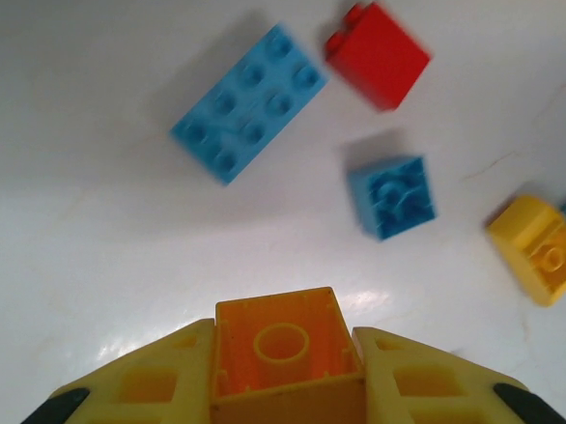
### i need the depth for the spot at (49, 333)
16.7 centimeters

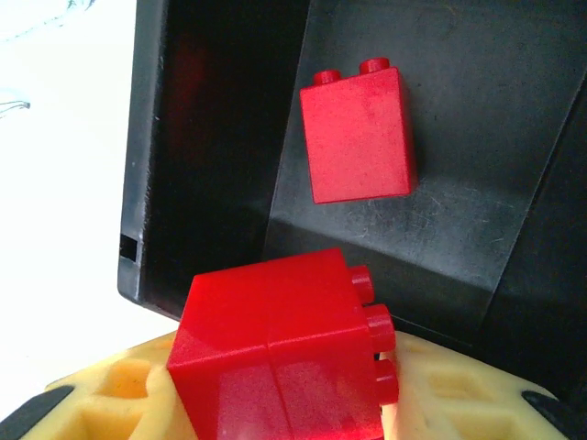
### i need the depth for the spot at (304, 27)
14.2 centimeters

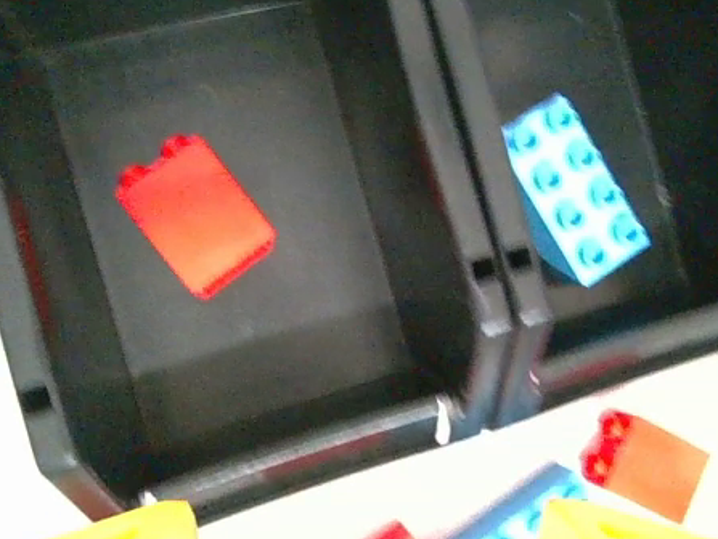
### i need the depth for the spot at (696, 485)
24.1 centimeters

